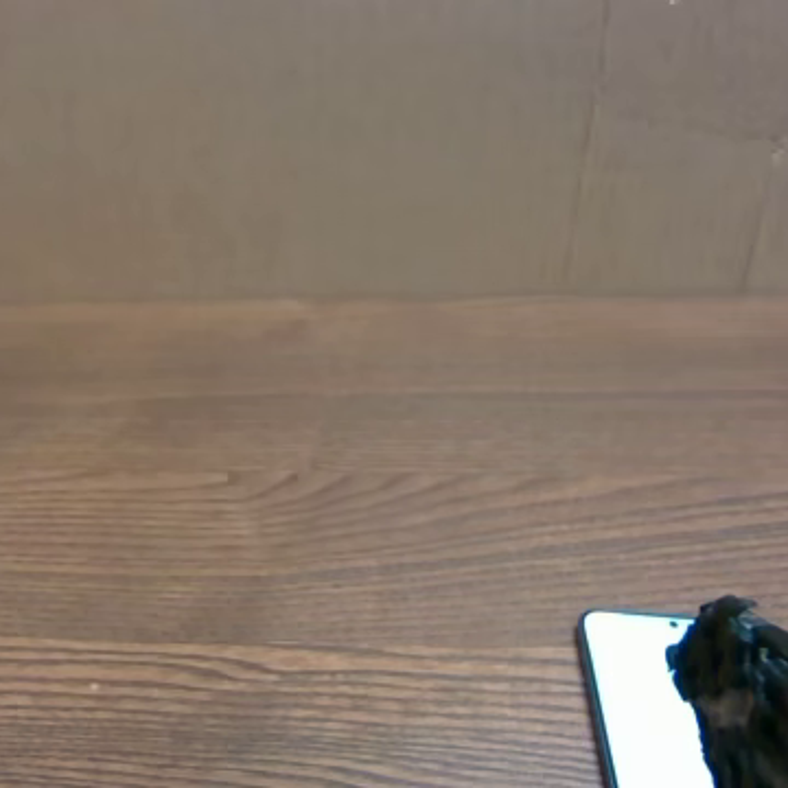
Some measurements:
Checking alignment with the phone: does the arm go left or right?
right

